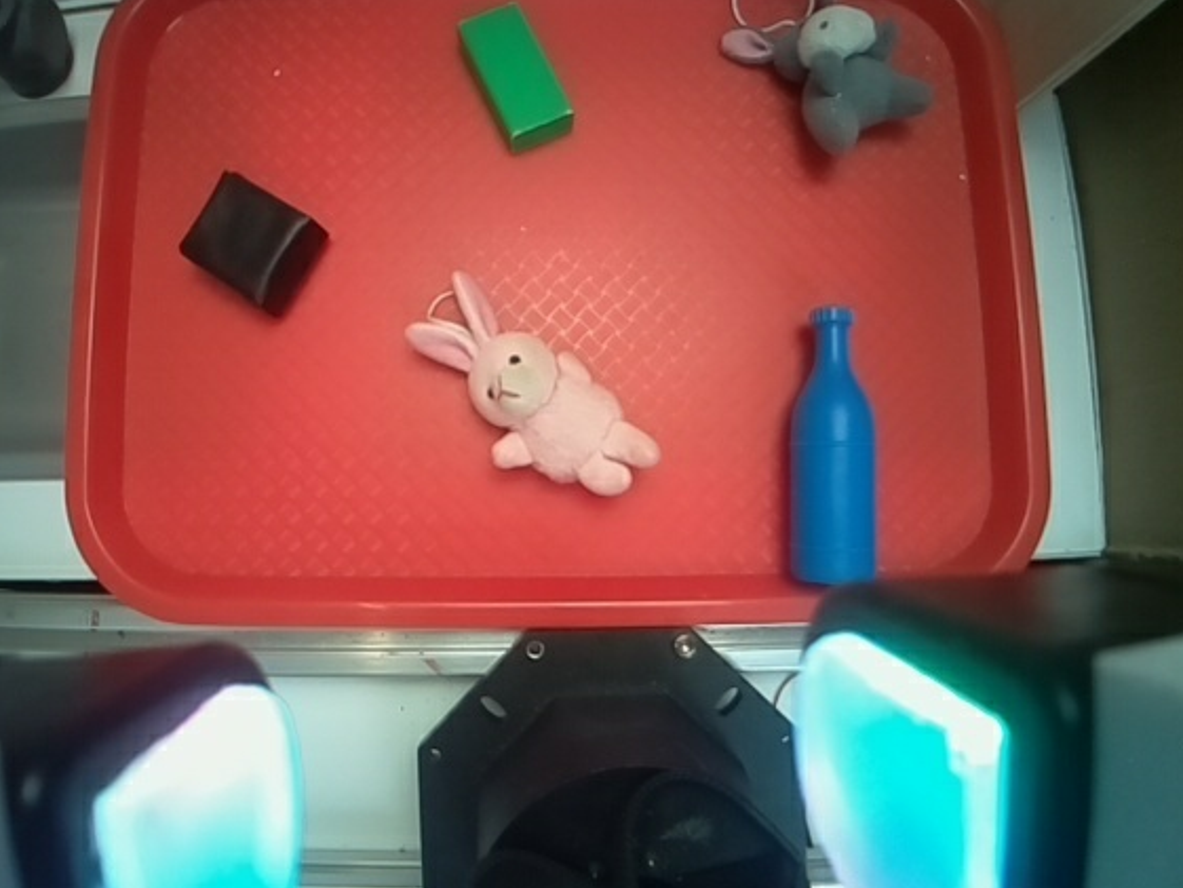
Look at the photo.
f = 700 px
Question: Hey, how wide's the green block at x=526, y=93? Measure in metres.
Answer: 0.030 m.

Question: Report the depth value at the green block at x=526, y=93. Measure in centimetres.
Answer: 29.9 cm.

